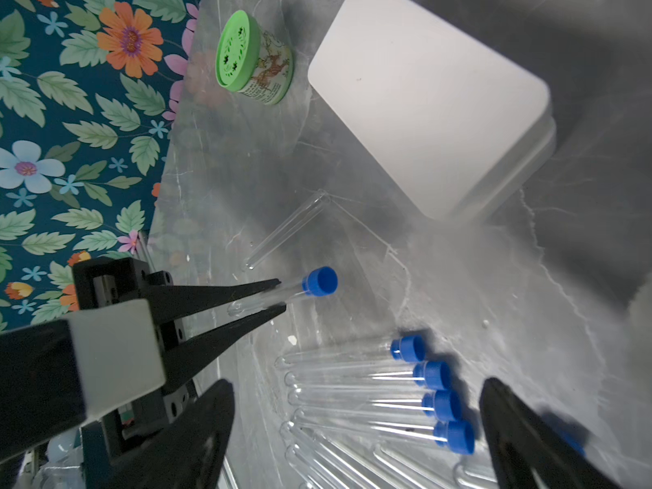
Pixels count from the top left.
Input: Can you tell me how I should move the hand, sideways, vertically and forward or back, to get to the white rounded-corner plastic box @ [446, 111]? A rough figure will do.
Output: 4 cm right / 8 cm up / 7 cm forward.
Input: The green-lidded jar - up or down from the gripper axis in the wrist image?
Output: Up.
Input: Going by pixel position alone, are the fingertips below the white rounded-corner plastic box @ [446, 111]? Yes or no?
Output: Yes.
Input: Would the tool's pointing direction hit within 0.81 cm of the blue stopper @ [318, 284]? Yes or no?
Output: No.
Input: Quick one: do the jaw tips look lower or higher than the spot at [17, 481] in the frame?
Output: Higher.
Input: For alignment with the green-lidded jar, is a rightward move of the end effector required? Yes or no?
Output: No.
